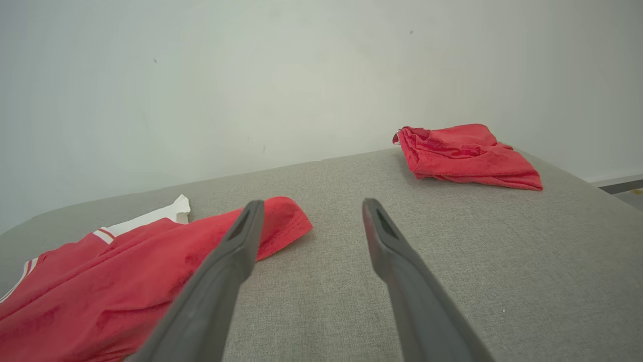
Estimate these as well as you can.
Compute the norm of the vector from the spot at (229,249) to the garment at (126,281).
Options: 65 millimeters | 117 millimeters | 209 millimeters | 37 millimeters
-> 209 millimeters
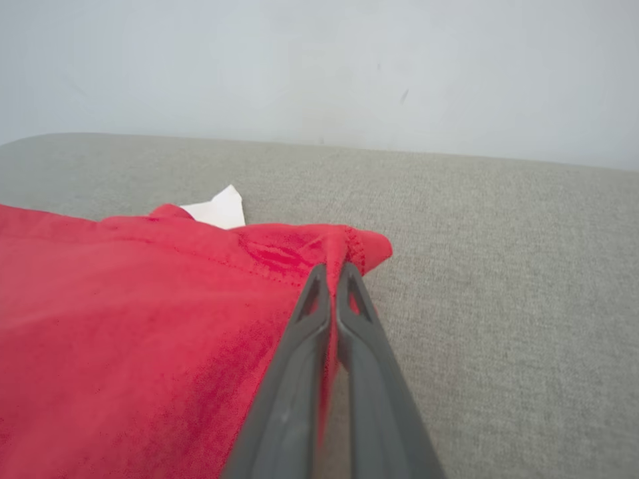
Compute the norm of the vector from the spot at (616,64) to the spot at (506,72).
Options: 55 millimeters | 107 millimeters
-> 107 millimeters
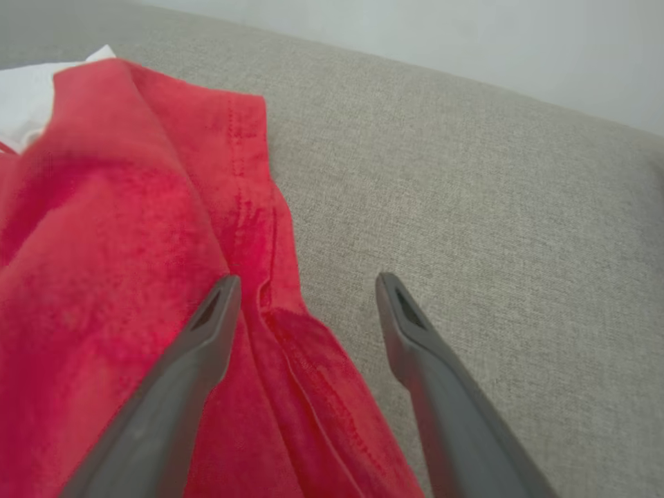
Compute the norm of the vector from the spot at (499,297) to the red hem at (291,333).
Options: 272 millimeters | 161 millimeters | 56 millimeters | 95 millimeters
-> 95 millimeters
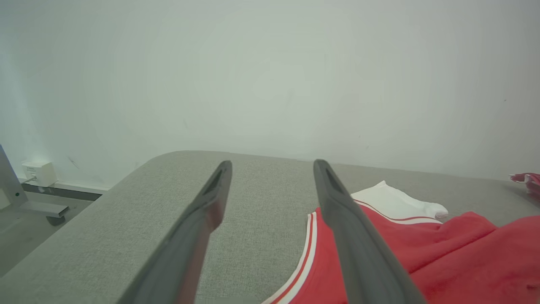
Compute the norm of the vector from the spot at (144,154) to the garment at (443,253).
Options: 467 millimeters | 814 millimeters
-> 814 millimeters
